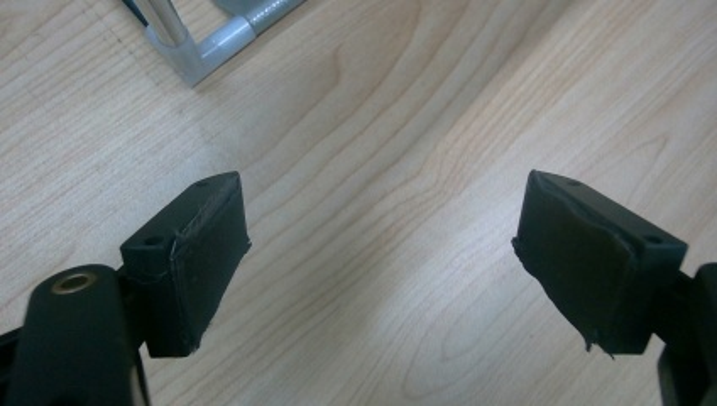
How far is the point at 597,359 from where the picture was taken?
0.513 ft

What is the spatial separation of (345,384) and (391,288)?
0.136ft

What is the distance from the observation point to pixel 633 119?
0.583 feet

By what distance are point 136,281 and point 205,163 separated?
91 millimetres

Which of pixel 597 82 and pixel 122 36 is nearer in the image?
pixel 122 36

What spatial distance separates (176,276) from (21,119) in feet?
0.443

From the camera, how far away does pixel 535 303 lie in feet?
0.516

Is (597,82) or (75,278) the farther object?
(597,82)

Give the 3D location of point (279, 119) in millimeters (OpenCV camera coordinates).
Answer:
(-34, -36, 157)

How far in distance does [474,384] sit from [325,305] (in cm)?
6.9

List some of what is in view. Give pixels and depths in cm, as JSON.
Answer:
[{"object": "light wooden tabletop", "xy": [406, 109], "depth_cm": 16.5}]

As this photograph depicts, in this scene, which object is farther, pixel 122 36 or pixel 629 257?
pixel 122 36

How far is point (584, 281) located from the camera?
0.257 feet

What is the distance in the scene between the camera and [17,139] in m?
0.144

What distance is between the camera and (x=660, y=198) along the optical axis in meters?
0.172

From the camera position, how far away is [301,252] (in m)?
0.149

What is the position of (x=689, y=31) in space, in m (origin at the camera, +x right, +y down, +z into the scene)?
(0.172, -0.089, 0.190)

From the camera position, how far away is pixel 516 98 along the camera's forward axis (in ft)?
0.565
